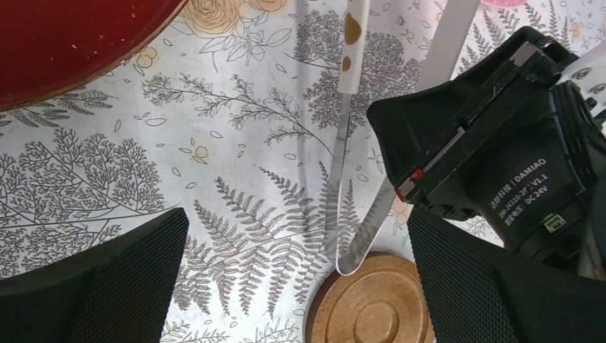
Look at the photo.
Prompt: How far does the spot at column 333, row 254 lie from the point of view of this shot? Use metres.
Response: 0.271 metres

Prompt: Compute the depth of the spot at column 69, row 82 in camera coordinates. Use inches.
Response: 7.1 inches

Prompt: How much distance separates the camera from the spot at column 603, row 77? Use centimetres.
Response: 16.0 centimetres

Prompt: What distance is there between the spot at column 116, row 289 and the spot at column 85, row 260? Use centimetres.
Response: 1.0 centimetres

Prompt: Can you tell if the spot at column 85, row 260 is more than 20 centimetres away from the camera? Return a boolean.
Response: false

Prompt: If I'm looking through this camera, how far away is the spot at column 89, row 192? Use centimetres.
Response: 21.0 centimetres

